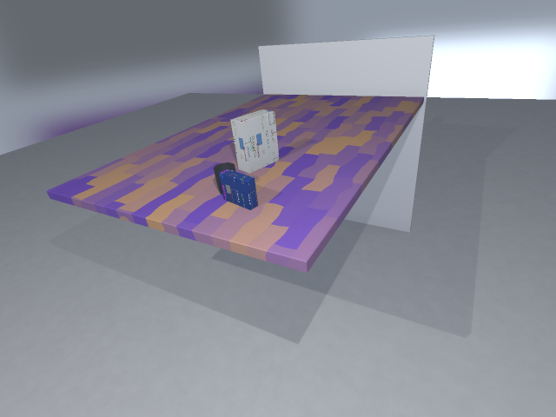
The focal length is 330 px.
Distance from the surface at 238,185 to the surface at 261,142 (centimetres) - 24.9 cm
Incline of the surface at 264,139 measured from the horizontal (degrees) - 90 deg
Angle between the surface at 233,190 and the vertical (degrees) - 0 deg
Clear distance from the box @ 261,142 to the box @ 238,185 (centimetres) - 13.9 cm
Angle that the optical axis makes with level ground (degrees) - 30 deg
